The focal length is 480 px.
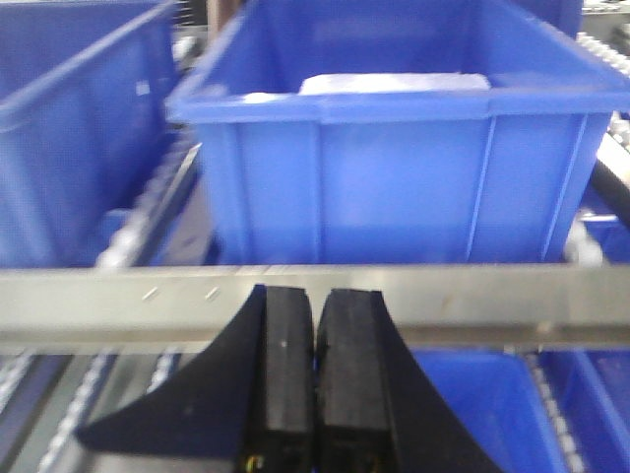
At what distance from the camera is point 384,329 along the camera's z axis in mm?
103

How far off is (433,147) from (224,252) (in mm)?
213

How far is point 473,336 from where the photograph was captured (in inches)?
18.05

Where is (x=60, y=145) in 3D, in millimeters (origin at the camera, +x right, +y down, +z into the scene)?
(-223, -64, 450)

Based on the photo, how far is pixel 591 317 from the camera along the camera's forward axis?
444mm

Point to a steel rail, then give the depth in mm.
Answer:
(472, 301), 448 mm

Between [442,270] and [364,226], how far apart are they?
80 millimetres

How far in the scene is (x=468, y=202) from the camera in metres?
0.427

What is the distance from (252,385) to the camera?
8.1 centimetres

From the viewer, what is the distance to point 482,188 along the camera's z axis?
0.419m

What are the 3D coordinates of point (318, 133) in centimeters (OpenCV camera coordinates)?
(1.2, -6.5, 39.2)

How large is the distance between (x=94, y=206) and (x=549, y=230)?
17.88 inches

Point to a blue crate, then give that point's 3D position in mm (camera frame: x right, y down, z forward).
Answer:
(404,168), at (85, -39, 411)

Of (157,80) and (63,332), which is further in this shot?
(157,80)

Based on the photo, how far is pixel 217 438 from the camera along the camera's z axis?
0.209 feet

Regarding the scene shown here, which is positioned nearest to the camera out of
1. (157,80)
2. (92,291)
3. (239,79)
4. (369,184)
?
(369,184)

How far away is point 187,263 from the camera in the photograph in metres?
0.498

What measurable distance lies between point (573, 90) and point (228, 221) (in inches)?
11.67

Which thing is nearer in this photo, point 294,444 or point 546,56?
point 294,444
